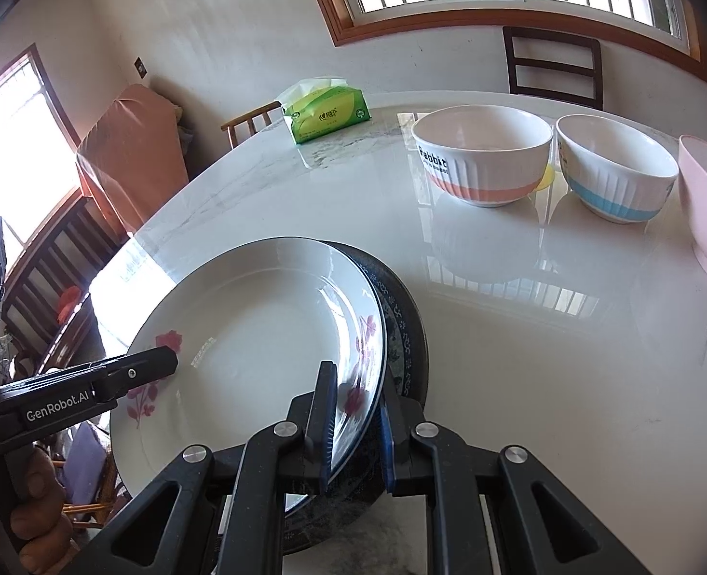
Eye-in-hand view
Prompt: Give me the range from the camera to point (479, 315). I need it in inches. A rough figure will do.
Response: 6 in.

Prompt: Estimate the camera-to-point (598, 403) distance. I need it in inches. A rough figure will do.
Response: 4 in.

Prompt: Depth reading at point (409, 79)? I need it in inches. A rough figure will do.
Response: 37 in.

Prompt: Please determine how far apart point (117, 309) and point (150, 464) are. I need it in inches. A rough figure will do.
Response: 11 in.

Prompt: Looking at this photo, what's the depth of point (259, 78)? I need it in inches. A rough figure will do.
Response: 49 in.

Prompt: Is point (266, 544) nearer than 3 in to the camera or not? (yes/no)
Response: Yes.

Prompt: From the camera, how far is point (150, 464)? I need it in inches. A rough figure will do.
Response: 5 in.

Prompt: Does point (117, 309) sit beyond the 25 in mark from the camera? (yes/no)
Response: No.

